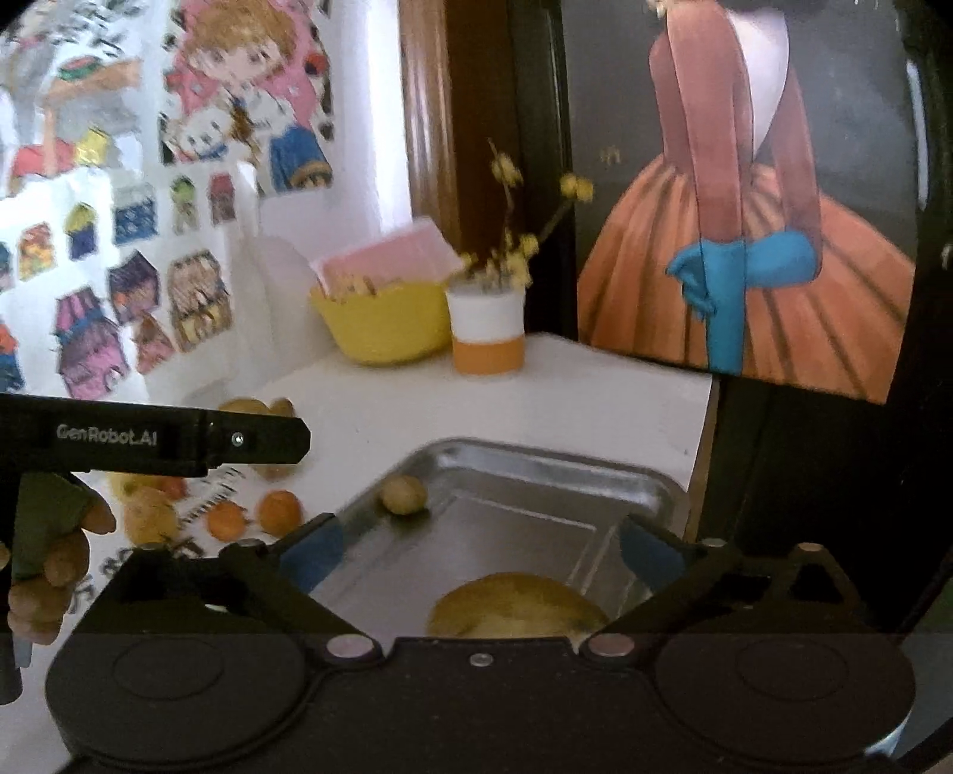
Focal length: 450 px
> In the actual world, the metal tray @ (504,509) is how far from the small round brownish fruit @ (402,493)? Use cm.
6.9 cm
> Looking at the picture, what's the actual width of the small round brownish fruit @ (402,493)? Use cm.
3.2 cm
